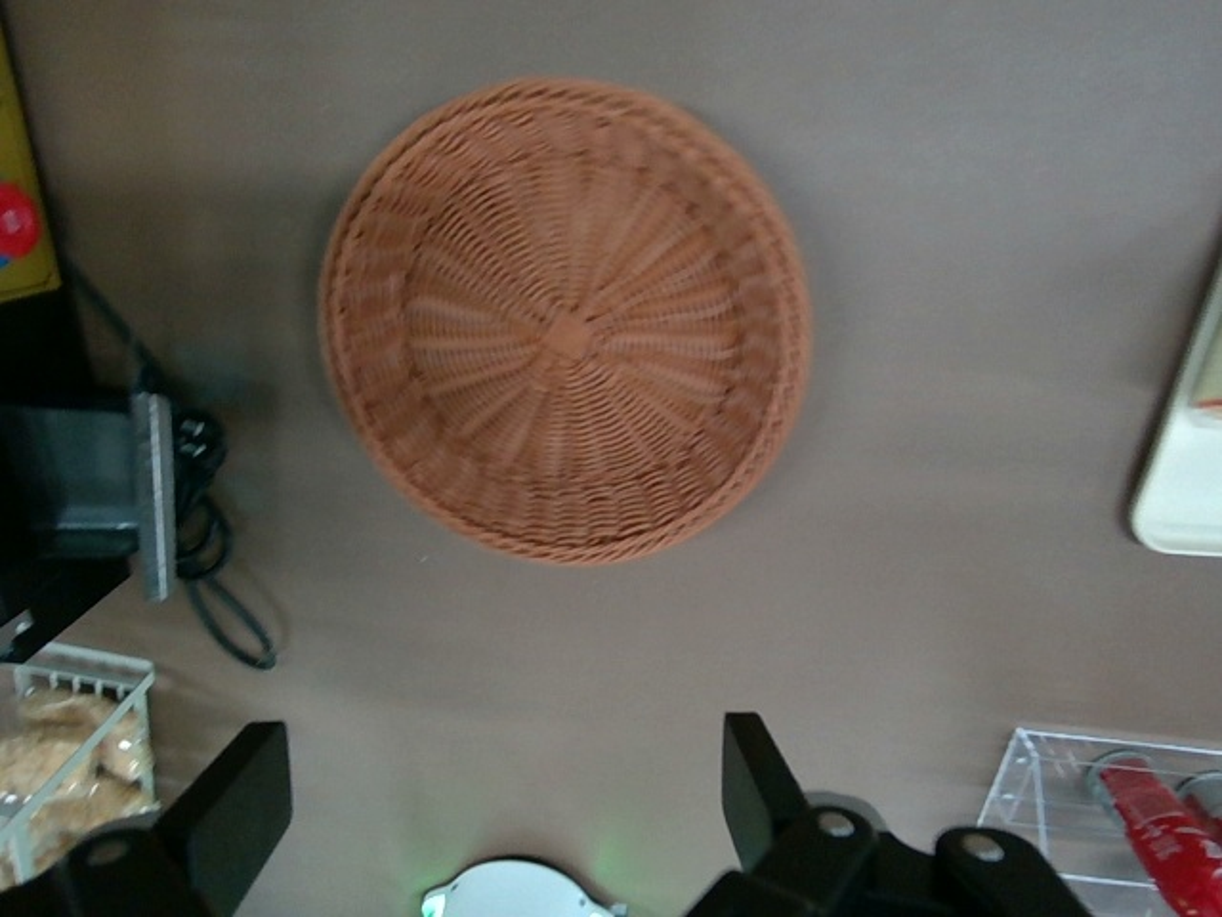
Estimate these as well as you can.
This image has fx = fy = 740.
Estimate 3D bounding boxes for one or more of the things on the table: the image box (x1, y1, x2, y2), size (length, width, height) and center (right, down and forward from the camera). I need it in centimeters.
1. round wicker basket: [321, 80, 810, 564]; [28.5, 28.2, 5.7]; [-2.8, -7.4, 47.0] cm

